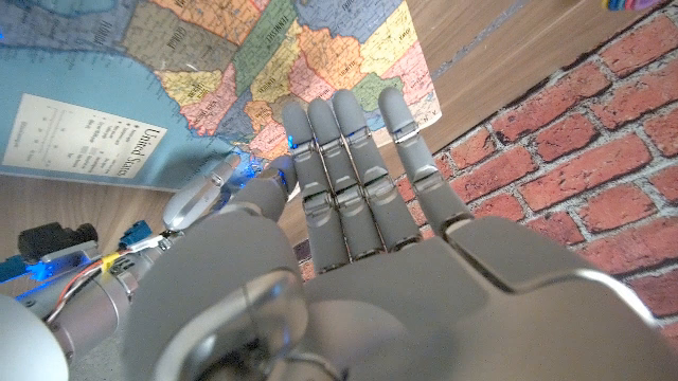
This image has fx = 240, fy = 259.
For the spot at pixel (x=421, y=32) versus the spot at pixel (x=603, y=89), closer to the camera is the spot at pixel (x=421, y=32).
The distance of the spot at pixel (x=493, y=123) from the spot at pixel (x=174, y=165) is about sixty-one centimetres.
The spot at pixel (x=174, y=165) appears at a camera distance of thirty centimetres.
Looking at the spot at pixel (x=280, y=133) and the spot at pixel (x=517, y=133), the camera sits closer to the spot at pixel (x=280, y=133).
From the lens, the spot at pixel (x=493, y=123) is about fifty-two centimetres away.
The camera sees the spot at pixel (x=286, y=221) at a depth of sixty-two centimetres.
